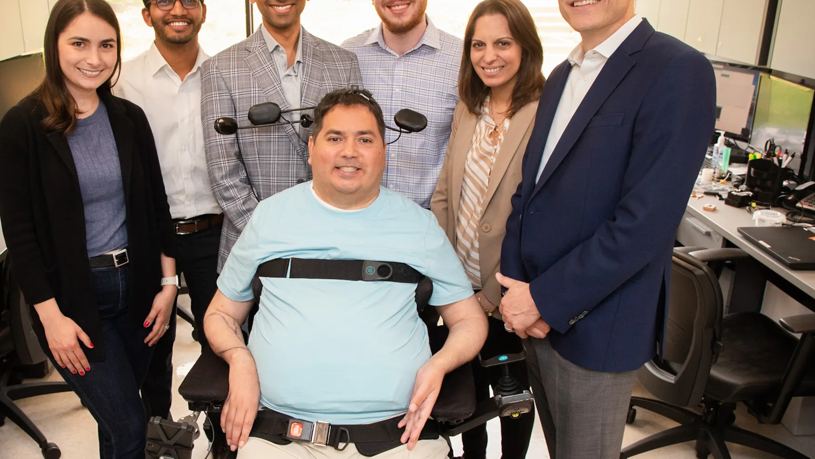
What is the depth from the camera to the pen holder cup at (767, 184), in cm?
329.7
